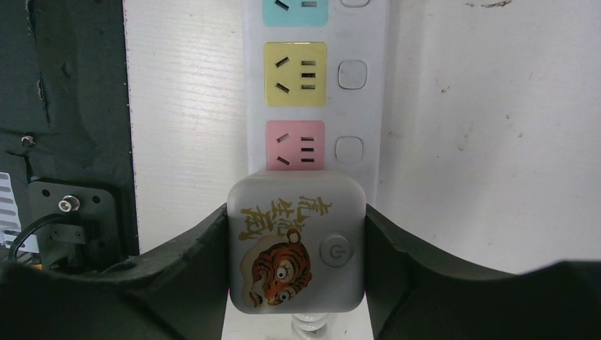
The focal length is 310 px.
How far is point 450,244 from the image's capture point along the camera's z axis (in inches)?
9.22

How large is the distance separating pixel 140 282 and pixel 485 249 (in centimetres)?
24.9

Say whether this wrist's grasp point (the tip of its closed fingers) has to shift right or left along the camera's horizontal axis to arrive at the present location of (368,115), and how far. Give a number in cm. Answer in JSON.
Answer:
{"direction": "right", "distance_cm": 4.0}

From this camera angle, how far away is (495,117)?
0.666 feet

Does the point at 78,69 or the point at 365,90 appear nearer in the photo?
the point at 365,90

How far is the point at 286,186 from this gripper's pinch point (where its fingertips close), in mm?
33

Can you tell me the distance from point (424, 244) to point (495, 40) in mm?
163

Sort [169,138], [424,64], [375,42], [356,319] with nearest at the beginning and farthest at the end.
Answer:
[375,42] → [424,64] → [169,138] → [356,319]

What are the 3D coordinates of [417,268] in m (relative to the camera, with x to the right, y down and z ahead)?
(0.028, 0.023, 0.073)

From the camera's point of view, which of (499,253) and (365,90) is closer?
(365,90)

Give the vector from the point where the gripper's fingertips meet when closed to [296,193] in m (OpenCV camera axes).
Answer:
(0.000, -0.010, -0.031)

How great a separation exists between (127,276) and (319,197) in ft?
0.235

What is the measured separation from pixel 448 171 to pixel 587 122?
9.2 cm

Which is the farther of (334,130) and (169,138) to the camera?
(169,138)

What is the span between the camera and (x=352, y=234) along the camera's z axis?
0.402 ft

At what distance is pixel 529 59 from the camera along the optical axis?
0.626 feet

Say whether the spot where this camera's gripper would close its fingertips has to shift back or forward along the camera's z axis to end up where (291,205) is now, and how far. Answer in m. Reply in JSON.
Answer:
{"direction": "back", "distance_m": 0.030}

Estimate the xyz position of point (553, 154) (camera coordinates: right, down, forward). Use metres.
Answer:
(0.174, -0.012, 0.209)

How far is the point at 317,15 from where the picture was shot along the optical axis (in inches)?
6.45

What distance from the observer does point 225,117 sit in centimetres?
21.3

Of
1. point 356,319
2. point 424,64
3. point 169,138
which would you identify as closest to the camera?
point 424,64

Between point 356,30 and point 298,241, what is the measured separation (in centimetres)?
11.8

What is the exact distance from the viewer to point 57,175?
0.235m

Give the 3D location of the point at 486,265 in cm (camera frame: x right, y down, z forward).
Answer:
(14.6, 7.3, 23.8)

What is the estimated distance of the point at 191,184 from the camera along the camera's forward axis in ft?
0.756

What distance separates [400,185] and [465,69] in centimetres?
8.7

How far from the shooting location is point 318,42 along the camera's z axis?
0.169 meters
